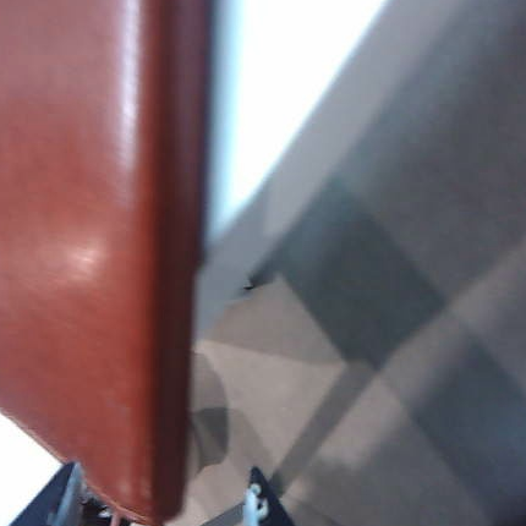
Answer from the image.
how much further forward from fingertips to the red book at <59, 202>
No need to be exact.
Roughly 6 centimeters.
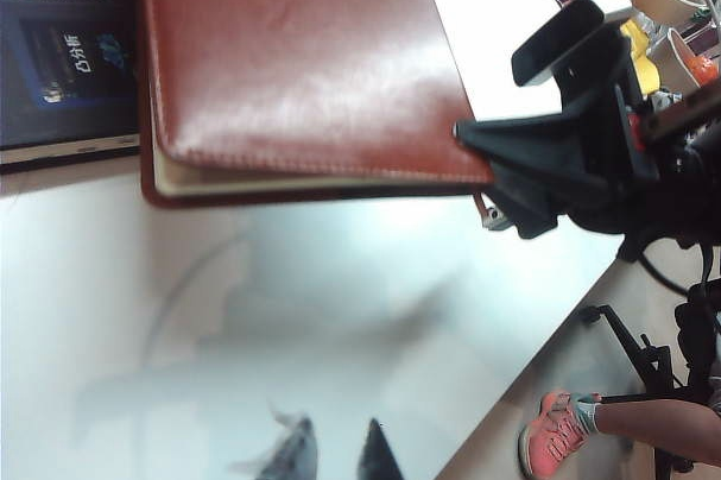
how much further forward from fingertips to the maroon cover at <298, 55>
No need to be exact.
Roughly 16 centimeters.
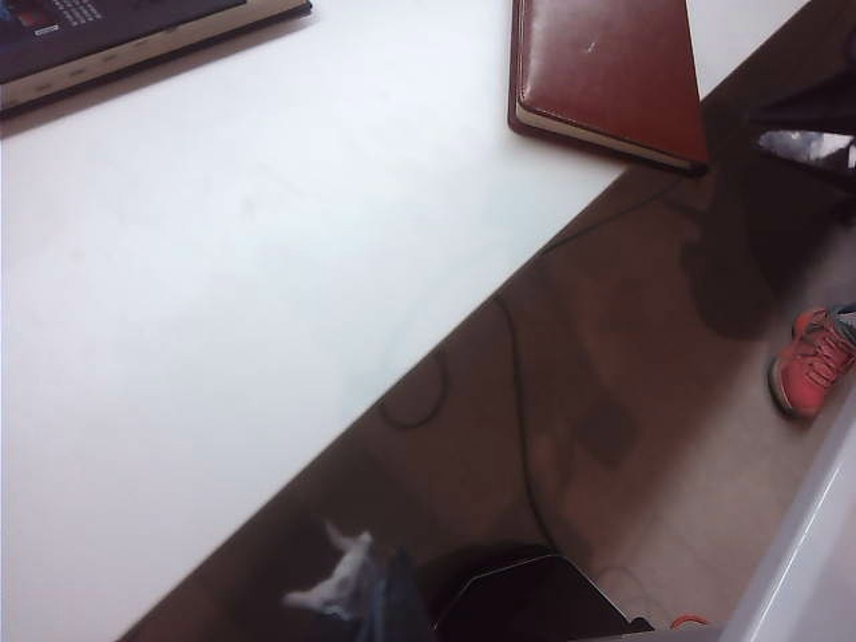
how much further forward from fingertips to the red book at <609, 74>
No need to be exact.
Roughly 40 centimeters.
